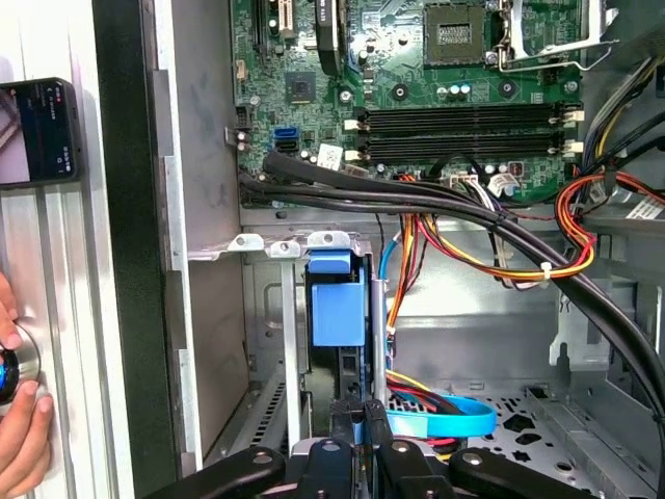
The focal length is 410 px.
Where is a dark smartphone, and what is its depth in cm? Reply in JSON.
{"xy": [40, 134], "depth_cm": 32.0}
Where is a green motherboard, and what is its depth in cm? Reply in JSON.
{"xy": [405, 67], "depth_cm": 29.1}
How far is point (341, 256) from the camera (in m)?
0.17
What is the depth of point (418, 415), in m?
0.16
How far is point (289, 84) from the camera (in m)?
0.30
